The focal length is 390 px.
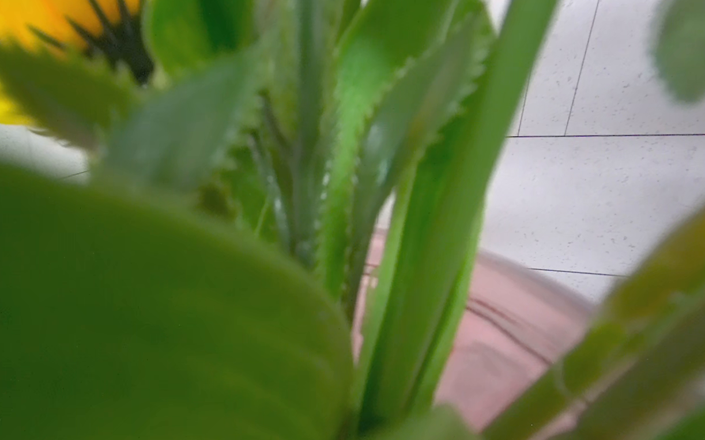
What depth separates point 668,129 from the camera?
38.5cm

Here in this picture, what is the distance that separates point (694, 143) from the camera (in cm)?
38.4

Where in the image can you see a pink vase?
(511, 350)

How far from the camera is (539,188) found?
0.427m

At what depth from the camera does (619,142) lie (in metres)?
0.397

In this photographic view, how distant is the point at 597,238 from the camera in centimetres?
42.3

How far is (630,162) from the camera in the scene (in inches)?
15.71

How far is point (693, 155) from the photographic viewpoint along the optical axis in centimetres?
38.7
